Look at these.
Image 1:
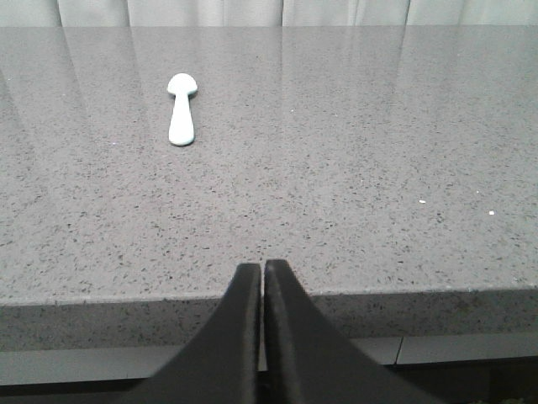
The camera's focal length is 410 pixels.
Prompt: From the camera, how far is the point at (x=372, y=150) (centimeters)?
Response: 35.3 cm

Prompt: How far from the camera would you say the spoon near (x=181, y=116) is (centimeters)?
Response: 39.1 cm

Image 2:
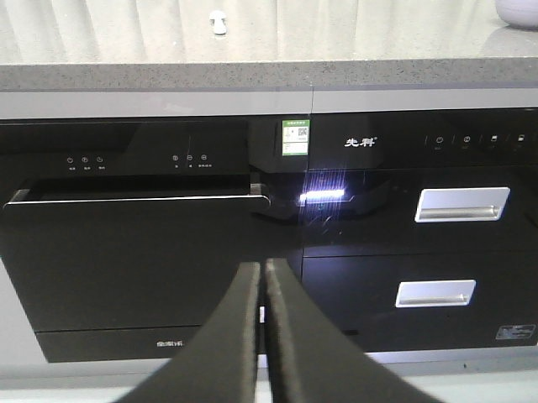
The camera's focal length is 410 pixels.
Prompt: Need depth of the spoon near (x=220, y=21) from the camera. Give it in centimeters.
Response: 81.1 cm

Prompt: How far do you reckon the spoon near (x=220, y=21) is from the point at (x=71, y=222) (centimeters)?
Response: 46.7 cm

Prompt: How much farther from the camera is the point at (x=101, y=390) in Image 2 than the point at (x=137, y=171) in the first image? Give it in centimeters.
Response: 71.3 cm

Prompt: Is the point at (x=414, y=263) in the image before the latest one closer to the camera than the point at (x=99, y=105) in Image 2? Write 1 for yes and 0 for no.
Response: 1

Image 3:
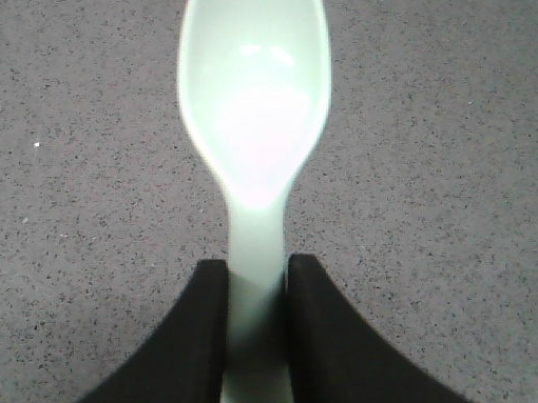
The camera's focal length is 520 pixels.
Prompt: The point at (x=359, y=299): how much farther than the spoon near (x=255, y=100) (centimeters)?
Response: 30.1 cm

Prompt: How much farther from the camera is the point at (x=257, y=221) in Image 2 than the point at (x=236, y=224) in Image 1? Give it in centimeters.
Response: 51.2 cm

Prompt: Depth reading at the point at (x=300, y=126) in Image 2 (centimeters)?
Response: 68.1 cm

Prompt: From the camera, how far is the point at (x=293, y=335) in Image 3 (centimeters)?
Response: 10.8 cm

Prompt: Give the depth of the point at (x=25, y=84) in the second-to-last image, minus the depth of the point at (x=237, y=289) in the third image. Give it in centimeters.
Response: 50.6 cm

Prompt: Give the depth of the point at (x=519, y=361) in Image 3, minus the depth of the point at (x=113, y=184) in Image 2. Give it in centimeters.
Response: -28.6 cm

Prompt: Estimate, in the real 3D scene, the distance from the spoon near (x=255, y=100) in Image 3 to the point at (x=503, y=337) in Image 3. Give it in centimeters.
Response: 38.6 cm

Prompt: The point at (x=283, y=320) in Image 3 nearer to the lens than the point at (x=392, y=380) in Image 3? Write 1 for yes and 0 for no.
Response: 0

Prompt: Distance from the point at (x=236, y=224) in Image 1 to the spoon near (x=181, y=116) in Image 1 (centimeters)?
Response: 16.3 cm

